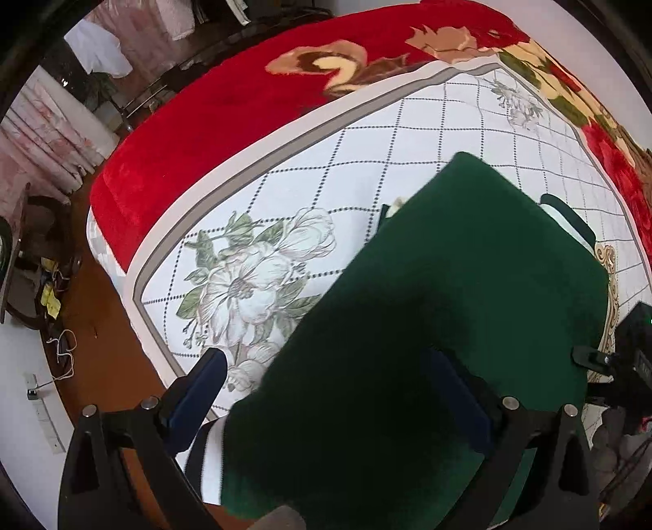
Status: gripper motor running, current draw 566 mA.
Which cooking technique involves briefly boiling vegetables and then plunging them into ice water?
Blanching

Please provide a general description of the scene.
A gripper is positioned over a bed on which a large piece of dark green fabric with white and dark trim lies. The bed has a white floral covering with a grid pattern, and a red flowered blanket lies along its far edge. A brown floor, a white wall with a cable, and pink patterned fabric are visible on the left.

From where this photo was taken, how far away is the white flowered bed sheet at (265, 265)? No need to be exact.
24 centimetres

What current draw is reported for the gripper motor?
566 mA

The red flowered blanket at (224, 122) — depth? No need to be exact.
29 centimetres

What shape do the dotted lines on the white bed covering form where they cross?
Squares or diamonds in a grid

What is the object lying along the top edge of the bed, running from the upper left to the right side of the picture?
A red flowered blanket

